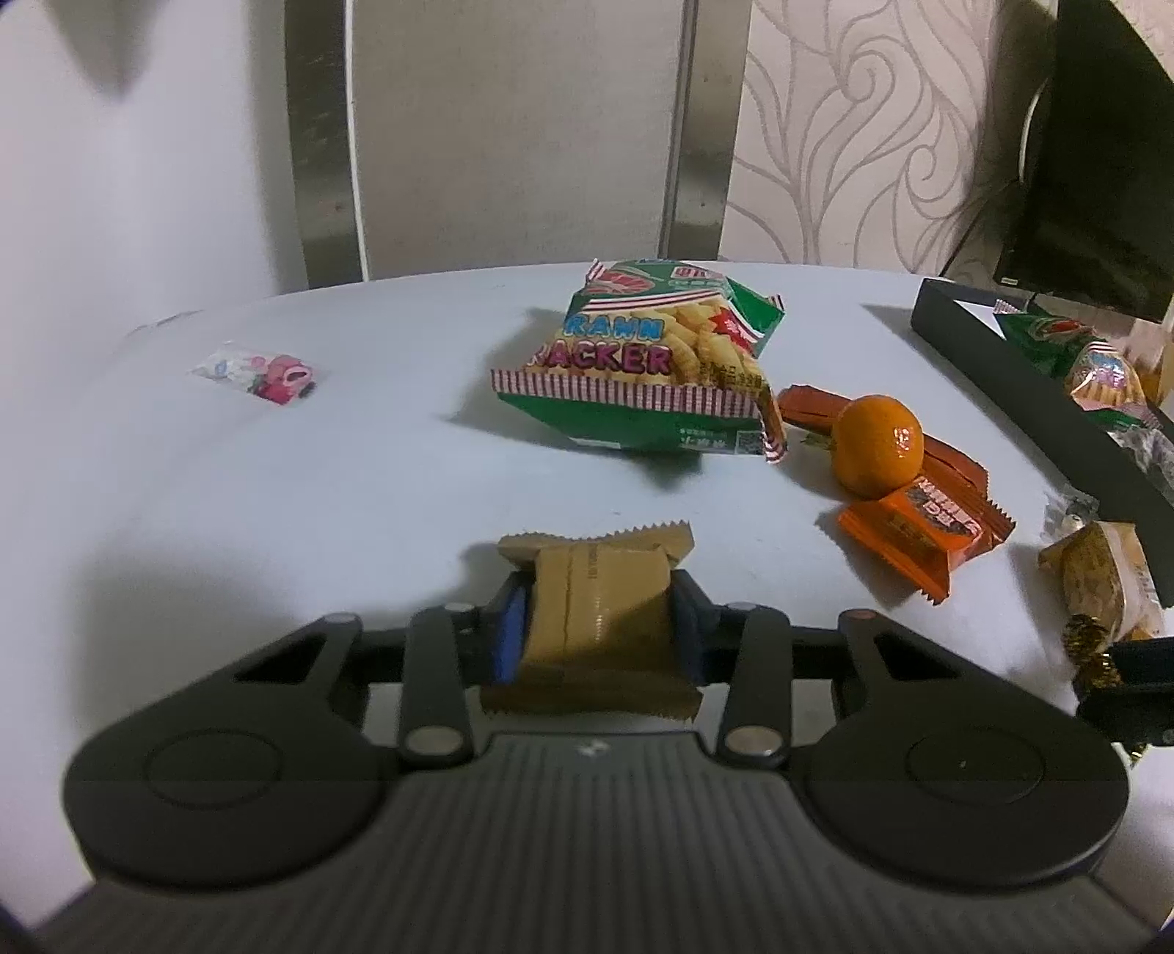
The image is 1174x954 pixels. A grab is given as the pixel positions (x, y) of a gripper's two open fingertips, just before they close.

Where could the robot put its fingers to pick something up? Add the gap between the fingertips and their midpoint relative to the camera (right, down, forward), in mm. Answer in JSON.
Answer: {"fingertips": [[823, 441], [965, 580]], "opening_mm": 90, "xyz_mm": [122, 21, 200]}

